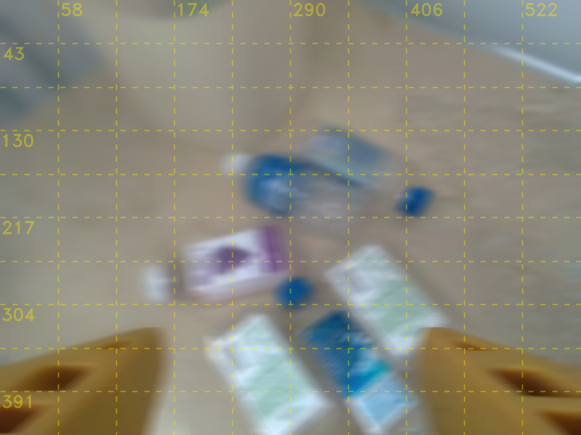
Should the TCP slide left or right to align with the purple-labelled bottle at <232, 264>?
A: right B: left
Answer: B
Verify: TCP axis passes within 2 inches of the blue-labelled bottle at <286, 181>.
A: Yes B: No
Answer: B
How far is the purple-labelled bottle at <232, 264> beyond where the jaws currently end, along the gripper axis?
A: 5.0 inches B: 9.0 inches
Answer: B
